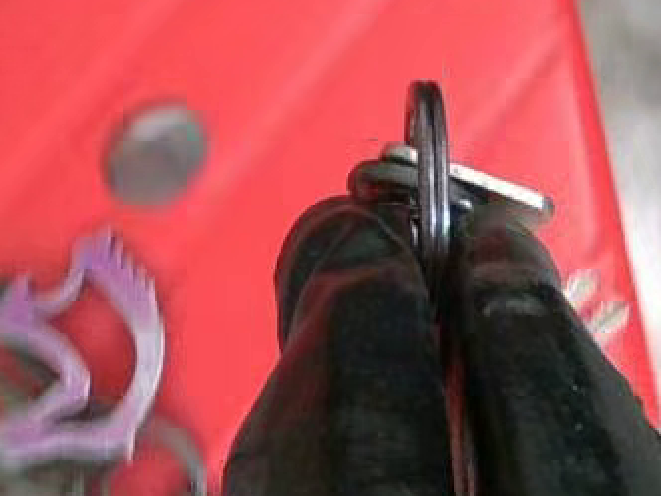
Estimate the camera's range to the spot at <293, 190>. Roughly 22.9 centimetres.
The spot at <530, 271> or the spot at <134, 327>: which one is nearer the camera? The spot at <530, 271>.
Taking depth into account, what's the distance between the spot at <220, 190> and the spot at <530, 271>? Roughly 16.2 centimetres.
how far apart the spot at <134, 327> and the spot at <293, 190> Roughly 5.7 centimetres.
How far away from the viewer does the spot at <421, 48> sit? Roughly 23.6 centimetres.
